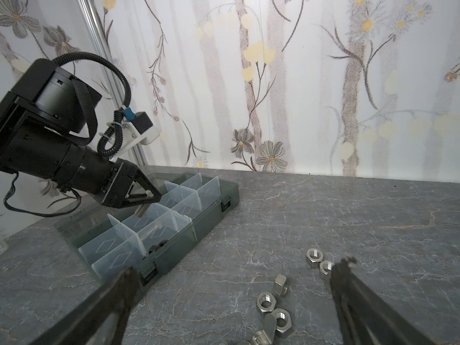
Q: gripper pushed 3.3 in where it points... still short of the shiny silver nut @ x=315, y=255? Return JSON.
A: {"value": true}
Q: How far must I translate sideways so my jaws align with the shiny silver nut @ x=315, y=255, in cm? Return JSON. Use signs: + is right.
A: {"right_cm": 13.6}
